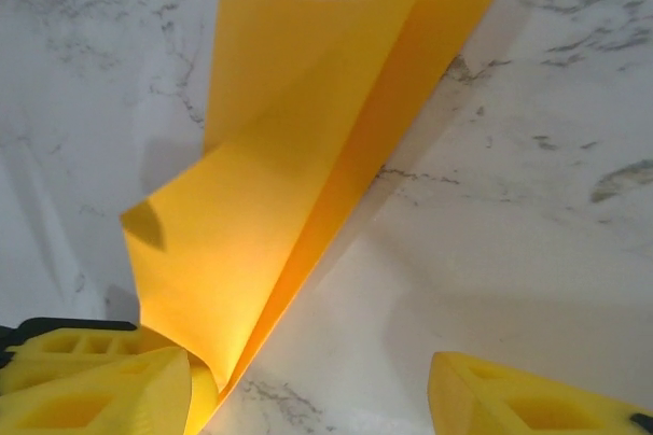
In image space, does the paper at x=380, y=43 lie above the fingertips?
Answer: Yes.
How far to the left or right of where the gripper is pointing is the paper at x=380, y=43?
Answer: Close to 1.7 cm to the right.
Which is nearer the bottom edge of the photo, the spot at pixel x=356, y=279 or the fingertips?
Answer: The fingertips are nearer the bottom of the photo than the spot at pixel x=356, y=279.
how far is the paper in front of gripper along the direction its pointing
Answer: It's 4.1 cm.
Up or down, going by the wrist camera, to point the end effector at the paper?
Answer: Move up in the image.
